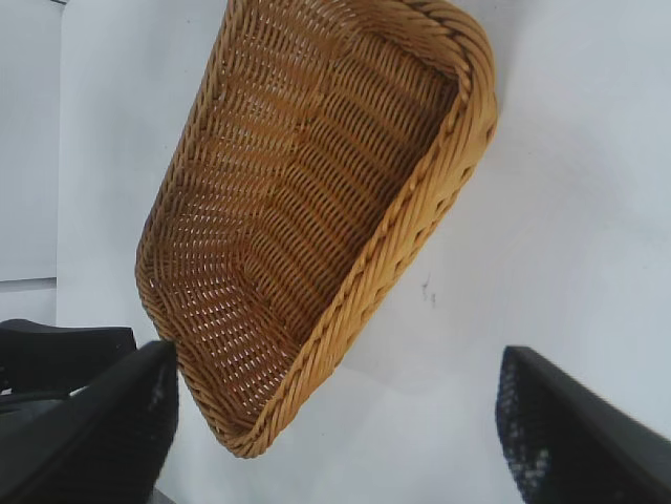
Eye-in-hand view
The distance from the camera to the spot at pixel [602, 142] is 264 millimetres.
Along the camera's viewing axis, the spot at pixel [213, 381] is 346 millimetres out.
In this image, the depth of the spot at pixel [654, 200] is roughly 253 millimetres.
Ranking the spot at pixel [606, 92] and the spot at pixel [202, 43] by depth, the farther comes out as the spot at pixel [202, 43].
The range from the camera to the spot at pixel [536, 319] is 284 millimetres.
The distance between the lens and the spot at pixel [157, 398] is 105 millimetres.
